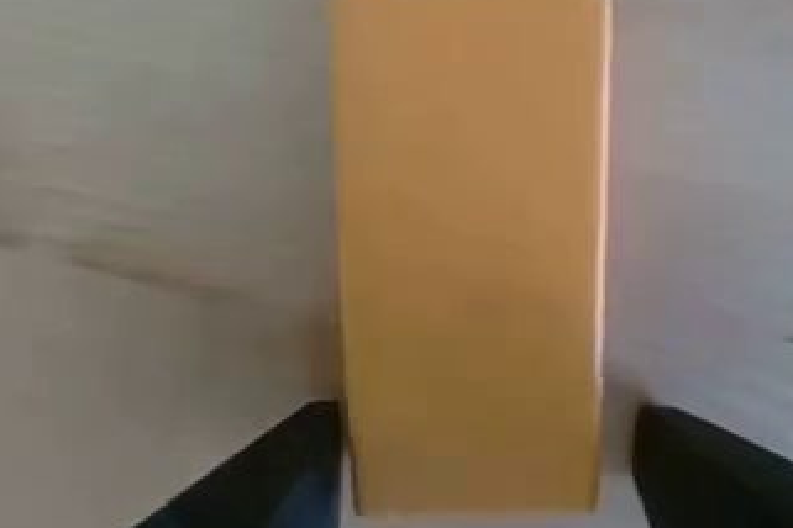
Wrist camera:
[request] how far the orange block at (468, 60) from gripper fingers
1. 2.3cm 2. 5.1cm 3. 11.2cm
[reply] 2. 5.1cm
